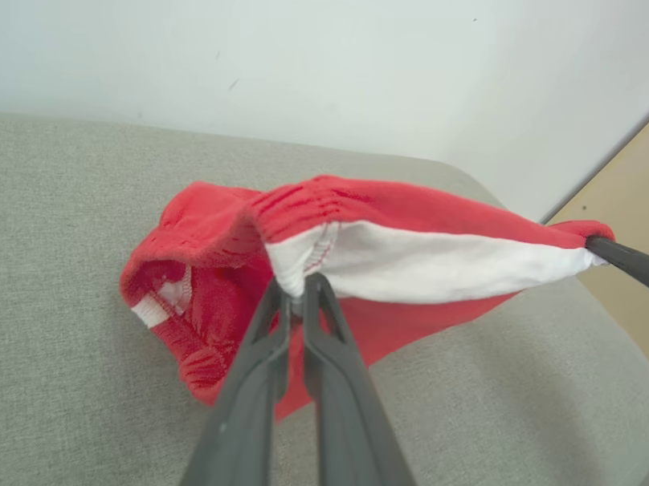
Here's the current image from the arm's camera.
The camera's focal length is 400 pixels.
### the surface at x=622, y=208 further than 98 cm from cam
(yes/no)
yes

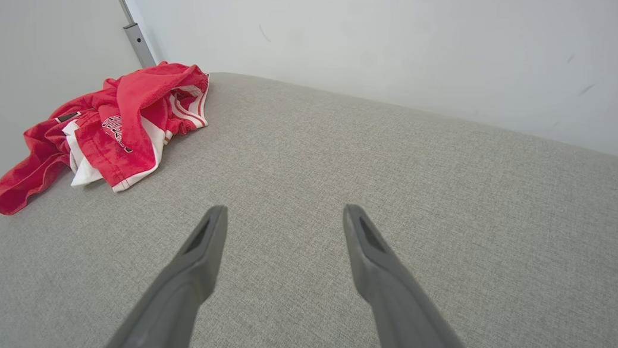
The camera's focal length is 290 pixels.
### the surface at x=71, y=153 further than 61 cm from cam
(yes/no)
no

